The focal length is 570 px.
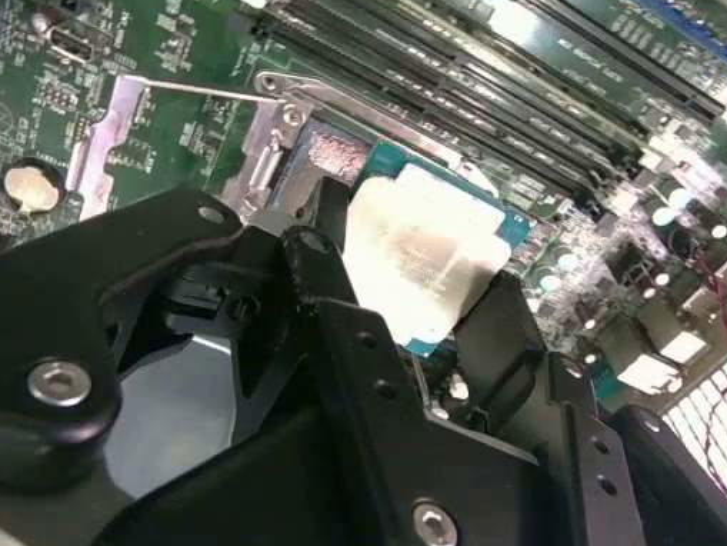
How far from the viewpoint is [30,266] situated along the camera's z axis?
0.074 m

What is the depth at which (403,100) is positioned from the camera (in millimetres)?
205

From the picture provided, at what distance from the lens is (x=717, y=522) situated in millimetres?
90

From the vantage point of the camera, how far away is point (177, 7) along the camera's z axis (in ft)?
0.625

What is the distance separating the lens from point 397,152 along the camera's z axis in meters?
0.132

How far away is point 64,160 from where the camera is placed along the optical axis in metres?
0.222

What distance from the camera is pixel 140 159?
0.725 ft

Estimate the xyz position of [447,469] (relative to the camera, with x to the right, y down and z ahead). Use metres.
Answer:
(0.010, 0.024, 0.070)

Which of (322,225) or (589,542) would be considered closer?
(589,542)

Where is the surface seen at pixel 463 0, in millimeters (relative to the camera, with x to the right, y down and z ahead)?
(33, -91, 188)

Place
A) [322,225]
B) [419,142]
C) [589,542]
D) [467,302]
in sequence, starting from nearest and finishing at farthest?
1. [589,542]
2. [322,225]
3. [467,302]
4. [419,142]

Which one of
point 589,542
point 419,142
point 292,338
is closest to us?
point 589,542

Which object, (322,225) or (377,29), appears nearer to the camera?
(322,225)

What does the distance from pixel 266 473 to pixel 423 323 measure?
0.094m

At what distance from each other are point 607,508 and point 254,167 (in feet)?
0.562

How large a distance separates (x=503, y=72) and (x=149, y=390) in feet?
0.607

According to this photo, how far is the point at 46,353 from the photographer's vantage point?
0.063m

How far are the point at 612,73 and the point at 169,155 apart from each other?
0.548 feet

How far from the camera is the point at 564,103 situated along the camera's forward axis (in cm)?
20.6

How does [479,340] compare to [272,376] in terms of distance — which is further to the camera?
[479,340]

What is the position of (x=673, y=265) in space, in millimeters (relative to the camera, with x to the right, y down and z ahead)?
(137, -3, 245)

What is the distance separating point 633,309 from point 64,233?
247 millimetres

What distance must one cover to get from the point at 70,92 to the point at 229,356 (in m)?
0.128
